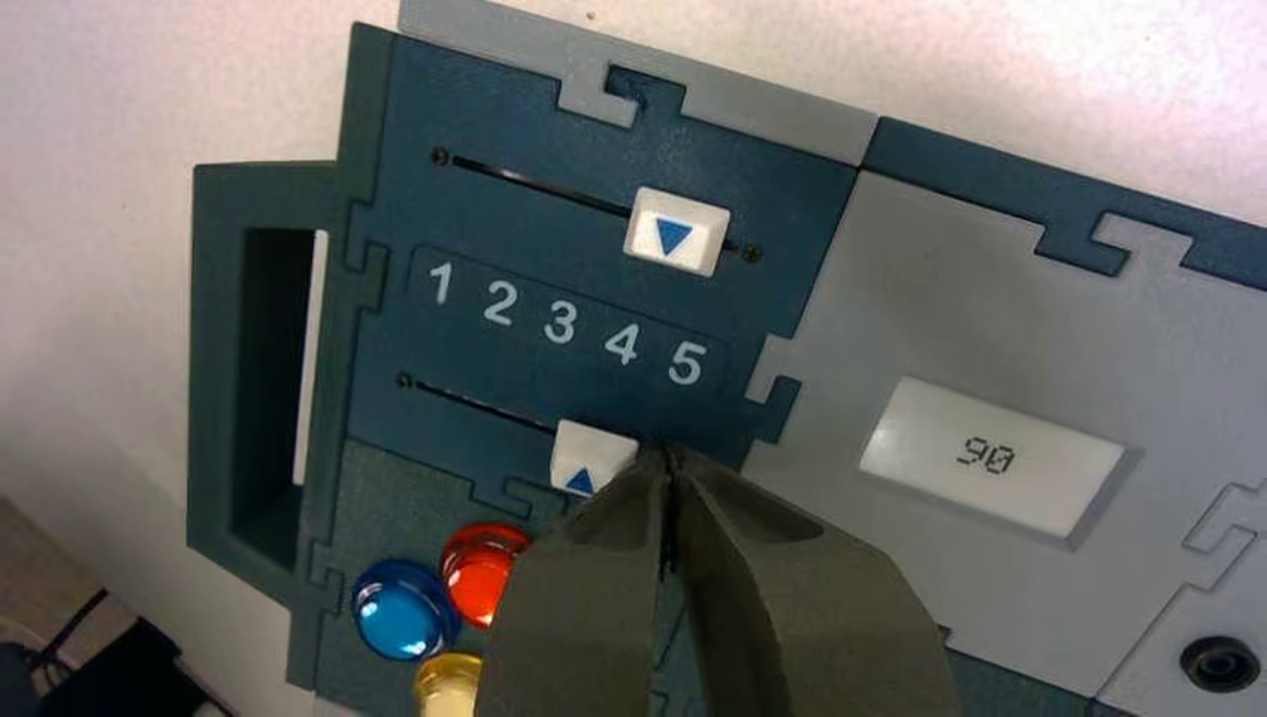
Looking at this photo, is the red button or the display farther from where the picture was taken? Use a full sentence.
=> Of the red button and the display, the camera is farther from the red button.
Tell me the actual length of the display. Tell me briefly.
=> The maximum extent of the display is roughly 0.049 meters.
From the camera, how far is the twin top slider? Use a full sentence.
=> Judging by eye, the twin top slider is 0.120 meters from the camera.
